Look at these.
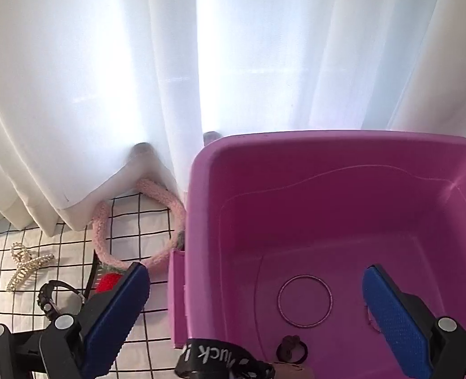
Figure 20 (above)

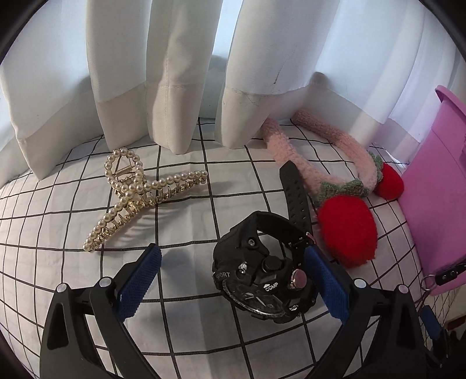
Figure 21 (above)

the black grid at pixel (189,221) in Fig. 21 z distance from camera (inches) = 5.2
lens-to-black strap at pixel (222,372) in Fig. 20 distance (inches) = 5.1
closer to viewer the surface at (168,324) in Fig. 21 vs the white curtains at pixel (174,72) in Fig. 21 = surface at (168,324) in Fig. 21
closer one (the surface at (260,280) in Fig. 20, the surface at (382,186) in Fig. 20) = surface at (382,186) in Fig. 20
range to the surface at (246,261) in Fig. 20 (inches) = 14.2
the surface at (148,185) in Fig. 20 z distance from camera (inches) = 16.4
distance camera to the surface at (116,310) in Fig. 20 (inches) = 3.2
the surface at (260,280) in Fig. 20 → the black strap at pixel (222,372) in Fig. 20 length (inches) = 8.7
